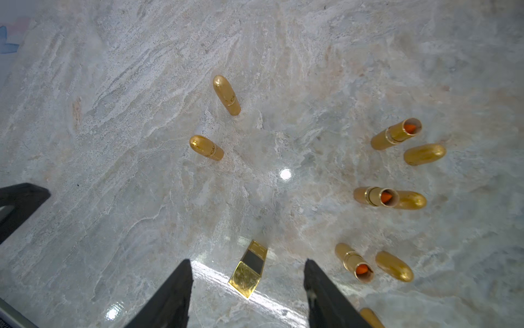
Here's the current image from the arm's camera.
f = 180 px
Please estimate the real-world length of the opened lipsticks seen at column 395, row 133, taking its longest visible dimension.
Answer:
56 millimeters or so.
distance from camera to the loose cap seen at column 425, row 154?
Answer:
Roughly 191 millimeters.
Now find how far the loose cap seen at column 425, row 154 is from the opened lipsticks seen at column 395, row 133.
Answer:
Looks like 43 millimeters.
